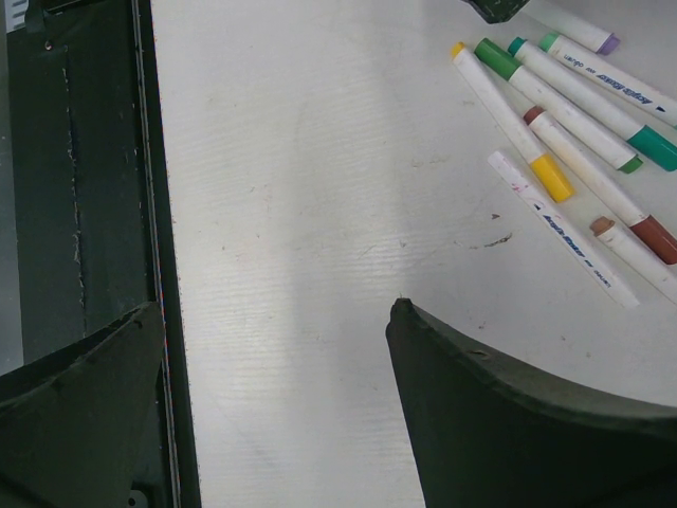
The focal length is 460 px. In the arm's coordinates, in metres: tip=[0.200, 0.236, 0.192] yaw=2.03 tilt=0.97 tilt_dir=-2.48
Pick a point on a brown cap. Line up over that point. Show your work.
Brown cap: at (650, 232)
Going straight down, the gripper lands at: (349, 298)
Error right in the image ~ 0.177 m
Error up in the image ~ 0.040 m
Image right, in the arm's axes = (cos(yaw), sin(yaw)) = (cos(2.03), sin(2.03)) = (-0.443, 0.896)
Image up, in the arm's axes = (-sin(yaw), cos(yaw)) = (-0.896, -0.443)
Move = error right * image right + error up * image up = 0.177 * (-0.443, 0.896) + 0.040 * (-0.896, -0.443) = (-0.114, 0.141) m
New position = tip + move = (0.200, 0.236) + (-0.114, 0.141) = (0.086, 0.377) m
Distance to move = sqrt((-0.114)**2 + 0.141**2) = 0.181 m
Lined up before the move (within 0.02 m)? 0.181 >= 0.02, so no
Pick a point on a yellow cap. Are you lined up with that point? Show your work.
Yellow cap: at (544, 166)
Going straight down, the gripper lands at: (349, 298)
Error right in the image ~ 0.123 m
Error up in the image ~ 0.082 m
Image right, in the arm's axes = (cos(yaw), sin(yaw)) = (cos(2.03), sin(2.03)) = (-0.443, 0.896)
Image up, in the arm's axes = (-sin(yaw), cos(yaw)) = (-0.896, -0.443)
Move = error right * image right + error up * image up = 0.123 * (-0.443, 0.896) + 0.082 * (-0.896, -0.443) = (-0.128, 0.074) m
New position = tip + move = (0.200, 0.236) + (-0.128, 0.074) = (0.072, 0.310) m
Distance to move = sqrt((-0.128)**2 + 0.074**2) = 0.148 m
Lined up (within 0.02 m)? 0.148 >= 0.02, so no
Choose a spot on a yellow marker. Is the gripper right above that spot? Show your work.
Yellow marker: at (467, 62)
Going straight down, the gripper lands at: (349, 298)
Error right in the image ~ 0.080 m
Error up in the image ~ 0.156 m
Image right, in the arm's axes = (cos(yaw), sin(yaw)) = (cos(2.03), sin(2.03)) = (-0.443, 0.896)
Image up, in the arm's axes = (-sin(yaw), cos(yaw)) = (-0.896, -0.443)
Move = error right * image right + error up * image up = 0.080 * (-0.443, 0.896) + 0.156 * (-0.896, -0.443) = (-0.175, 0.003) m
New position = tip + move = (0.200, 0.236) + (-0.175, 0.003) = (0.025, 0.239) m
Distance to move = sqrt((-0.175)**2 + 0.003**2) = 0.175 m
Lined up (within 0.02 m)? 0.175 >= 0.02, so no
